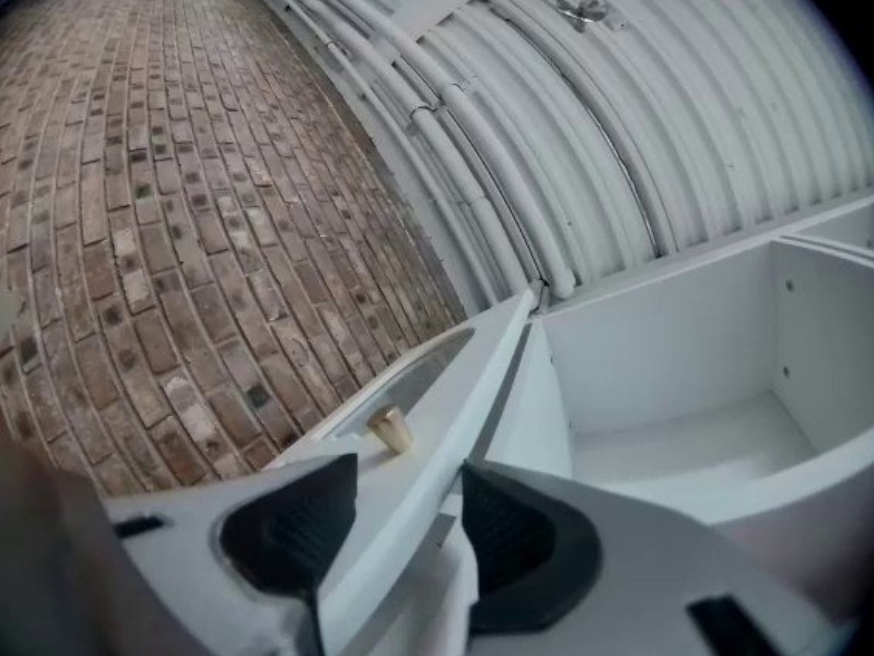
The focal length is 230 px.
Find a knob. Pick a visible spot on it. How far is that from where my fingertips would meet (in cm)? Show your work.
Where the fingertips would meet: pixel (397, 457), depth: about 10.7 cm
Knob: pixel (389, 432), depth: about 10.9 cm
Ahead = object depth - fingertip depth = 10.9 - 10.7 = 0.2 cm
Right of the fingertips: about -0.4 cm
Down from the fingertips: about -1.2 cm
Distance = sqrt(ahead^2 + right^2 + down^2) = sqrt(0.2^2 + (-0.4)^2 + (-1.2)^2) = 1.3 cm
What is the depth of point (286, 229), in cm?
51.3
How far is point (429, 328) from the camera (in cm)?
82.9
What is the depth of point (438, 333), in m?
0.863
